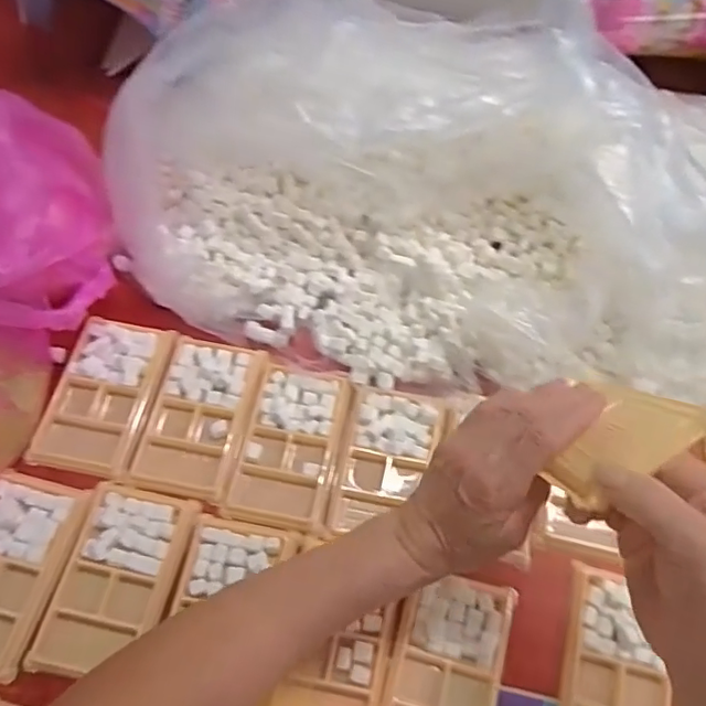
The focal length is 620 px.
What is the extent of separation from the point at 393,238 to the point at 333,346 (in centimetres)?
12.0

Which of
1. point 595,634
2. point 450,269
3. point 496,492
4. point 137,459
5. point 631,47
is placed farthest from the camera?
point 631,47

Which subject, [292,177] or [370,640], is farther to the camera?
[292,177]

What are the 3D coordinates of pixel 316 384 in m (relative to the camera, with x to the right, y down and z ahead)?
(-0.031, 0.027, 0.518)

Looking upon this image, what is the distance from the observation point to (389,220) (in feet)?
1.971

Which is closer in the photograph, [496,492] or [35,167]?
[496,492]

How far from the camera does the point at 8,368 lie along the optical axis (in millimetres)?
502

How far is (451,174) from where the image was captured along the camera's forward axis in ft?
1.947

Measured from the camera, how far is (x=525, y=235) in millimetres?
598

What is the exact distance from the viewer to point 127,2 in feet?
2.091

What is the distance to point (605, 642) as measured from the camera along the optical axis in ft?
1.395

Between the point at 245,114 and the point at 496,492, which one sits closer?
the point at 496,492

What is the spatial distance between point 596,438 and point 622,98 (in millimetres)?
279

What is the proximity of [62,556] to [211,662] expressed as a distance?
0.185m

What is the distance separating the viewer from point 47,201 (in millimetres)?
477

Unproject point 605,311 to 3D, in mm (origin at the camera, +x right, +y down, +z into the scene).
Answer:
(218, -35, 530)

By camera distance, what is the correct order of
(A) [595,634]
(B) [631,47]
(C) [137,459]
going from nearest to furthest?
(A) [595,634] → (C) [137,459] → (B) [631,47]

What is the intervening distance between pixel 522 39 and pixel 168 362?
1.297 feet

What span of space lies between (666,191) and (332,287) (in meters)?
0.279

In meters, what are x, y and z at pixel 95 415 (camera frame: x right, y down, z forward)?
(-0.214, 0.053, 0.520)

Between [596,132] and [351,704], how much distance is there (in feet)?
1.482

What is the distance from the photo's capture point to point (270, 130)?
578mm

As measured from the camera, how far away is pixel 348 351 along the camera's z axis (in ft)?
1.769
